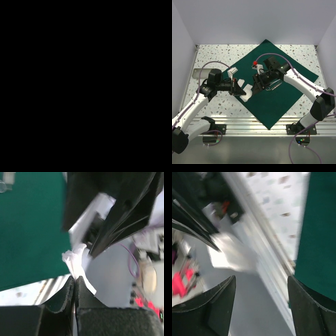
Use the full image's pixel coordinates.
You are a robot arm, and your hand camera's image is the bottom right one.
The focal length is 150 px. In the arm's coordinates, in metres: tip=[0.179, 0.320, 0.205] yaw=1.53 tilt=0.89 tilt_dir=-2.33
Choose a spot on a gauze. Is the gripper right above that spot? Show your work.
Gauze: pixel (230, 256)
Going straight down, the gripper lands at: (328, 247)
Gap right in the image ≈ -0.016 m
Gap up in the image ≈ 0.027 m, ignoring height (the point only appears below the landing spot because of the viewpoint)
Image right, in the arm's axes = (cos(yaw), sin(yaw)) = (cos(1.53), sin(1.53)) = (0.041, 0.999)
Image up, in the arm's axes = (-sin(yaw), cos(yaw)) = (-0.999, 0.041)
Move = gap right × image right + gap up × image up = -0.016 × (0.041, 0.999) + 0.027 × (-0.999, 0.041) = (-0.028, -0.015) m
Target = tip + move = (0.179, 0.320) + (-0.028, -0.015) = (0.151, 0.305) m
Distance to move = √((-0.028)² + (-0.015)²) = 0.032 m
Lined up (within 0.02 m)? 0.032 ≥ 0.02, so no
